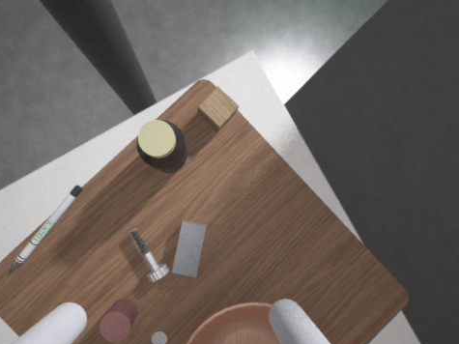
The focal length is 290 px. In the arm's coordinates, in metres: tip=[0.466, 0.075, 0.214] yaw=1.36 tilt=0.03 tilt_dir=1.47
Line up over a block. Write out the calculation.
Block: pixel (188, 248)
Spot straight below the gripper: (190, 233)
Error right in the picture ~ -0.002 m
Error up in the picture ~ -0.017 m
Picture right, in the arm's axes = (cos(yaw), sin(yaw)) = (cos(1.36), sin(1.36)) = (0.209, 0.978)
Picture up, in the arm's axes = (-sin(yaw), cos(yaw)) = (-0.978, 0.209)
Move = error right * picture right + error up * picture up = -0.002 * (0.209, 0.978) + (-0.017) * (-0.978, 0.209) = (0.016, -0.006) m
Goal = tip + move = (0.466, 0.075) + (0.016, -0.006) = (0.482, 0.069) m
Distance to move = sqrt(0.016**2 + (-0.006)**2) = 0.017 m
Already lined up (within 0.02 m)? 0.017 < 0.02, so yes
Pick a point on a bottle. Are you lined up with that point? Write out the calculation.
Bottle: pixel (161, 145)
Spot straight below the gripper: (190, 233)
Error right in the picture ~ -0.021 m
Error up in the picture ~ 0.084 m
Picture right, in the arm's axes = (cos(yaw), sin(yaw)) = (cos(1.36), sin(1.36)) = (0.209, 0.978)
Picture up, in the arm's axes = (-sin(yaw), cos(yaw)) = (-0.978, 0.209)
Move = error right * picture right + error up * picture up = -0.021 * (0.209, 0.978) + 0.084 * (-0.978, 0.209) = (-0.087, -0.003) m
Goal = tip + move = (0.466, 0.075) + (-0.087, -0.003) = (0.379, 0.072) m
Distance to move = sqrt((-0.087)**2 + (-0.003)**2) = 0.087 m
Lined up (within 0.02 m)? 0.087 >= 0.02, so no
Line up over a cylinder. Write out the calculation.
Cylinder: pixel (119, 320)
Spot straight below the gripper: (190, 233)
Error right in the picture ~ -0.073 m
Error up in the picture ~ -0.085 m
Picture right, in the arm's axes = (cos(yaw), sin(yaw)) = (cos(1.36), sin(1.36)) = (0.209, 0.978)
Picture up, in the arm's axes = (-sin(yaw), cos(yaw)) = (-0.978, 0.209)
Move = error right * picture right + error up * picture up = -0.073 * (0.209, 0.978) + (-0.085) * (-0.978, 0.209) = (0.068, -0.089) m
Goal = tip + move = (0.466, 0.075) + (0.068, -0.089) = (0.534, -0.014) m
Distance to move = sqrt(0.068**2 + (-0.089)**2) = 0.112 m
Already lined up (within 0.02 m)? 0.112 >= 0.02, so no
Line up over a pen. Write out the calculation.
Pen: pixel (46, 226)
Spot straight below the gripper: (190, 233)
Error right in the picture ~ -0.159 m
Error up in the picture ~ 0.009 m
Picture right, in the arm's axes = (cos(yaw), sin(yaw)) = (cos(1.36), sin(1.36)) = (0.209, 0.978)
Picture up, in the arm's axes = (-sin(yaw), cos(yaw)) = (-0.978, 0.209)
Move = error right * picture right + error up * picture up = -0.159 * (0.209, 0.978) + 0.009 * (-0.978, 0.209) = (-0.042, -0.154) m
Goal = tip + move = (0.466, 0.075) + (-0.042, -0.154) = (0.424, -0.079) m
Distance to move = sqrt((-0.042)**2 + (-0.154)**2) = 0.160 m
Already lined up (within 0.02 m)? 0.160 >= 0.02, so no
